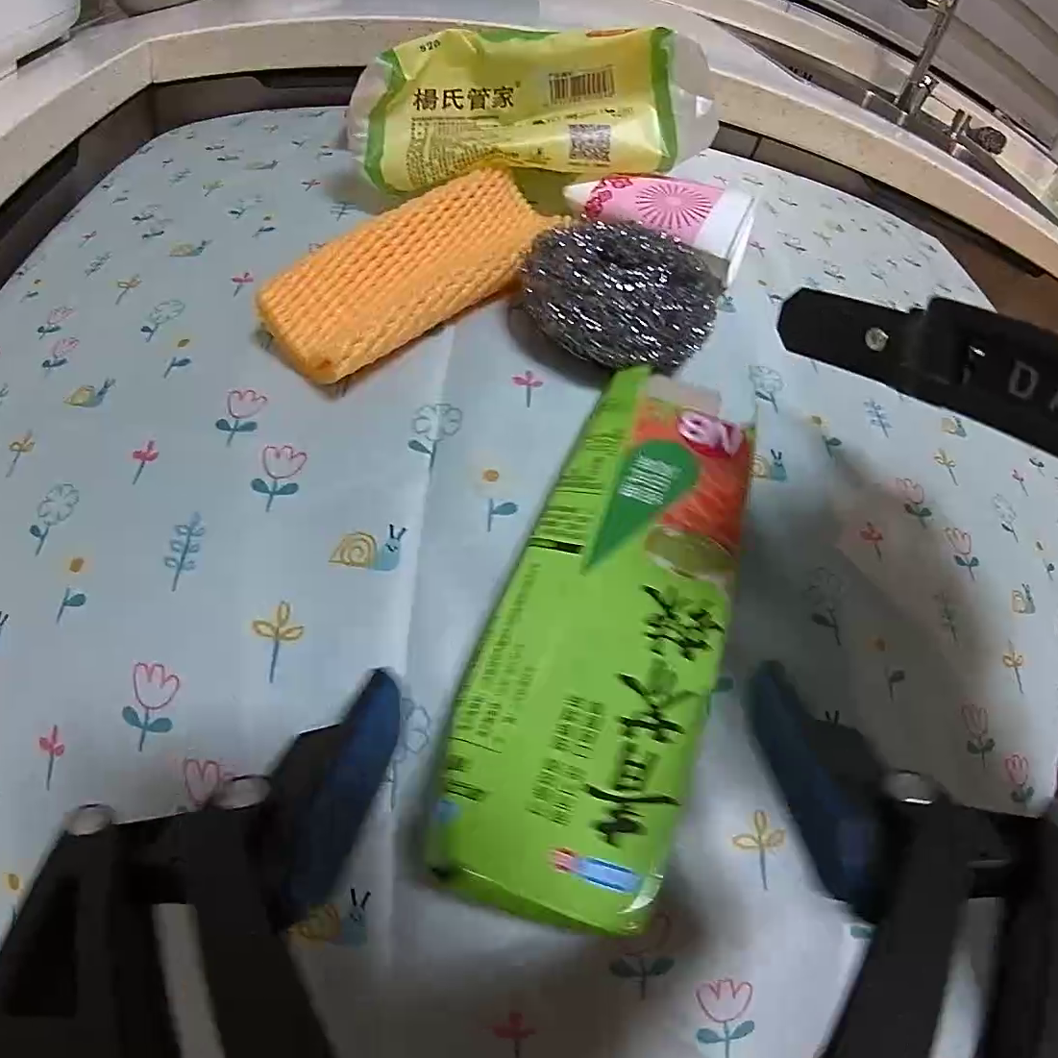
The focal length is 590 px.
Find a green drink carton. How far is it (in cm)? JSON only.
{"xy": [591, 640], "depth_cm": 13.0}
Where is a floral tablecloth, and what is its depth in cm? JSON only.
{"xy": [91, 467], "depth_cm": 14.9}
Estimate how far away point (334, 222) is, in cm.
24.4
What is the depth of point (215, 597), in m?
0.139
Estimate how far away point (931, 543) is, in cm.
20.4
